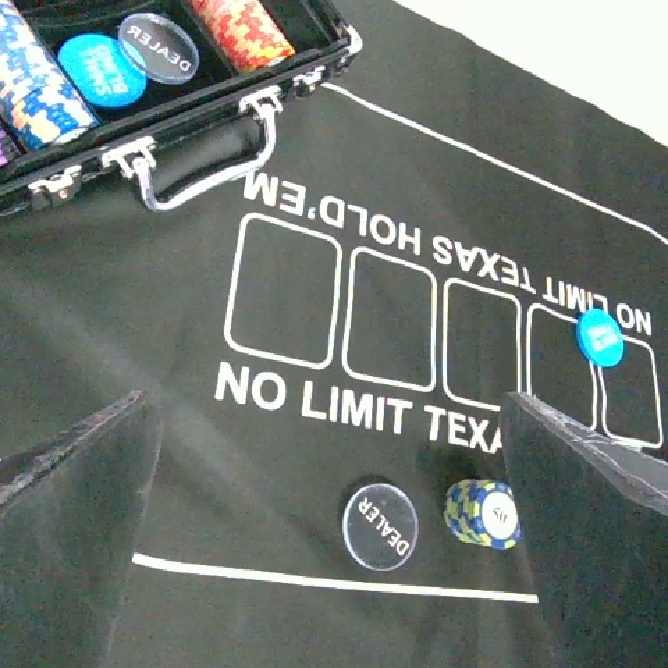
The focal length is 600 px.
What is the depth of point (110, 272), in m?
0.33
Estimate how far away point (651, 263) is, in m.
0.57
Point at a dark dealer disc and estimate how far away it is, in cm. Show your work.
Pixel: (380, 522)
Edges: (380, 483), (380, 571)
Apparent size = 571 - 483 = 88 px
Real size ~ 5.1 cm
Depth = focal length * real size / apparent size = 600 * 5.1 / 88 = 34.8 cm
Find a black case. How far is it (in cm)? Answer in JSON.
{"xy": [196, 139], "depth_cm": 37.3}
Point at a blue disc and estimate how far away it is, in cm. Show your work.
Pixel: (597, 330)
Edges: (586, 311), (613, 365)
Apparent size = sqrt((613 - 586)**2 + (365 - 311)**2) = 60 px
Real size ~ 5.0 cm
Depth = focal length * real size / apparent size = 600 * 5.0 / 60 = 50.0 cm
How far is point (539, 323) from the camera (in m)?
0.48
